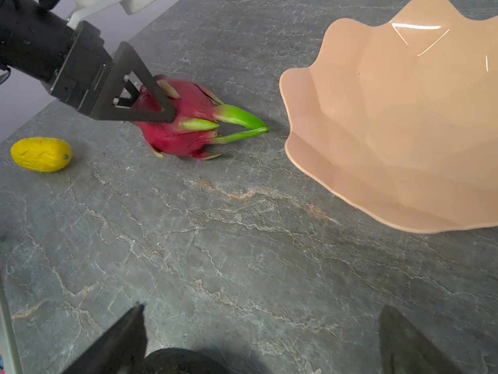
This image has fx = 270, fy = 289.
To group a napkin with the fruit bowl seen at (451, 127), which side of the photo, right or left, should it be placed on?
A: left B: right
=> B
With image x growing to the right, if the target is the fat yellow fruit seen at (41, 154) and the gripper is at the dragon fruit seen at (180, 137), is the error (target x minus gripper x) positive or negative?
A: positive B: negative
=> B
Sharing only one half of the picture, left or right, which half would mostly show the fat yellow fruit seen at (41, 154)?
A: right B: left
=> B
